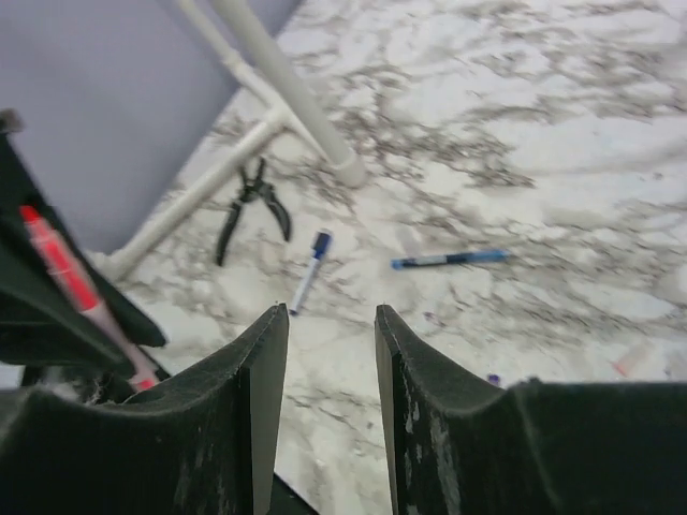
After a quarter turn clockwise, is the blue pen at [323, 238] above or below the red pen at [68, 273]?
below
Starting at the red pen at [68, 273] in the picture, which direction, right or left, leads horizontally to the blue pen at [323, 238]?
right
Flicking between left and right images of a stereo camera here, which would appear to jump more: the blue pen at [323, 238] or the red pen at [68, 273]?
the red pen
